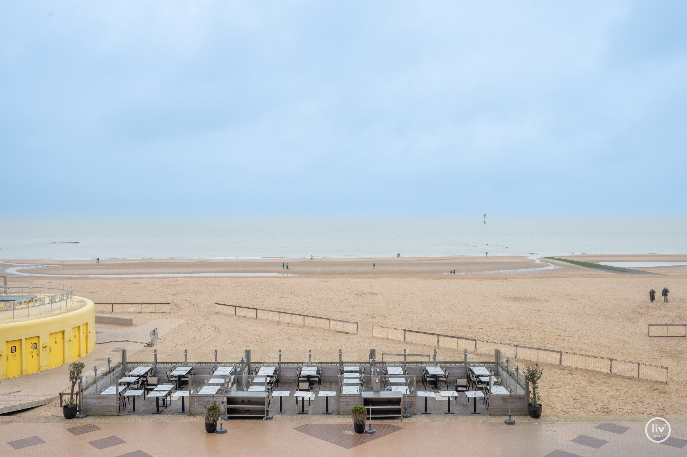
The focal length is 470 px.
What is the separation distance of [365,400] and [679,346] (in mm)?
17654

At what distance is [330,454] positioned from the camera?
36.0 feet

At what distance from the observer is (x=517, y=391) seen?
13.9 metres

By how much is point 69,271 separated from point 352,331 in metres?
50.1

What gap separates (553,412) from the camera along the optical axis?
46.4 ft

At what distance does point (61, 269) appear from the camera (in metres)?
63.1

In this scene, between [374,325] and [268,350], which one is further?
[374,325]

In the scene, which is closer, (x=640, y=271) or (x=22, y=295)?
(x=22, y=295)

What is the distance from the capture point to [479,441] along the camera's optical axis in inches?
459

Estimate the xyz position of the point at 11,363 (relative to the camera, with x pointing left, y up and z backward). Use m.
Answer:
(12.32, -5.02, -17.33)

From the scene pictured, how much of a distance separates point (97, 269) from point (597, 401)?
64.1 m

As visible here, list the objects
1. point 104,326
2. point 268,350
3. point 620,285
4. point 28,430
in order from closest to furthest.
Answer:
point 28,430
point 268,350
point 104,326
point 620,285

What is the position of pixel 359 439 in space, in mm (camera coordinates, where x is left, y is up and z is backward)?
(-404, -5365, -11844)

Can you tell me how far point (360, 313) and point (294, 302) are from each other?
19.5 ft

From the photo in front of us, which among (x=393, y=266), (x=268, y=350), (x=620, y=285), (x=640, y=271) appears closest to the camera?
(x=268, y=350)

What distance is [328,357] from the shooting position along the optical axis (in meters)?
16.7

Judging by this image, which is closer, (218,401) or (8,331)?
(218,401)

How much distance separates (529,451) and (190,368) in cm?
1111

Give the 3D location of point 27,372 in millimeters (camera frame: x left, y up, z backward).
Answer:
(11967, -5447, -17688)

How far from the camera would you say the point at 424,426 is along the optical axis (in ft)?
41.6

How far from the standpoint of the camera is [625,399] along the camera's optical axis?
1530cm

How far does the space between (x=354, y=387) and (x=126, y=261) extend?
71.3 metres

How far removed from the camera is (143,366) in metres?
16.5
